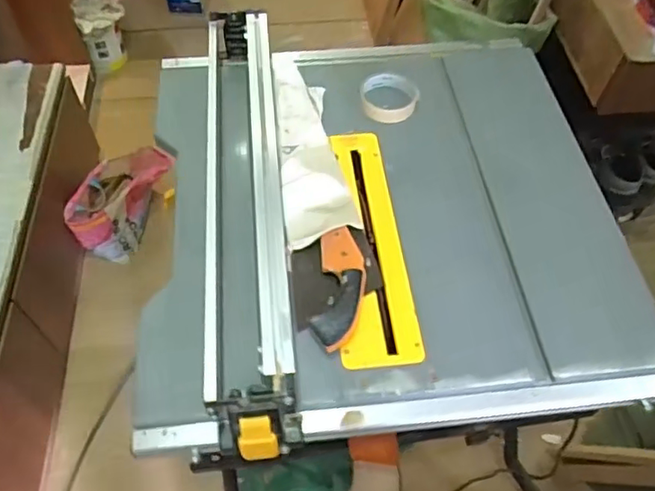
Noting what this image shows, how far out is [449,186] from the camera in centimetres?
76.7

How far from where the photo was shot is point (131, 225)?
5.384ft

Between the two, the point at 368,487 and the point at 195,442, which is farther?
the point at 368,487

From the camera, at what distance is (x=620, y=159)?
1501 millimetres

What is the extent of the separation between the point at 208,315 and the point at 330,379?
14.8cm

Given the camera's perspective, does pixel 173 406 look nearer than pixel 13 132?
Yes

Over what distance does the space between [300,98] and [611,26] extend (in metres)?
0.732

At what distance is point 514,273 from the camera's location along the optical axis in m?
0.692

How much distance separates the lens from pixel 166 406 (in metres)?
0.598

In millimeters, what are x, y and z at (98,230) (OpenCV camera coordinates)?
(-626, -40, 1560)

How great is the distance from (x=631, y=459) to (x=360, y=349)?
0.779 m

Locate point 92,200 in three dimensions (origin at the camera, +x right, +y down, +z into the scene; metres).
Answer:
(-0.669, -0.127, 1.624)

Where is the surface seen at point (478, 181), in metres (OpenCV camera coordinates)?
(0.200, -0.085, 0.756)

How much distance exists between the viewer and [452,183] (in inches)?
30.19

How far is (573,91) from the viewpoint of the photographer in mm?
1296

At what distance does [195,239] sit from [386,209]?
247mm

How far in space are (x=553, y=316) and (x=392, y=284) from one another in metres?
0.184

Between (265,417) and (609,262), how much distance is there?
0.416 metres

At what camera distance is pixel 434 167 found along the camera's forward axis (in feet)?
2.585

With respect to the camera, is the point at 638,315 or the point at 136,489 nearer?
the point at 638,315

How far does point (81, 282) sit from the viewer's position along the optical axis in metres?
1.566

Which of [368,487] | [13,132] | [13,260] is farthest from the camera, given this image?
[13,132]

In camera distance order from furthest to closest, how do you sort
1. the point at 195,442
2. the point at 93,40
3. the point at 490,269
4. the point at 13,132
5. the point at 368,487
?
the point at 93,40 > the point at 13,132 > the point at 368,487 > the point at 490,269 > the point at 195,442
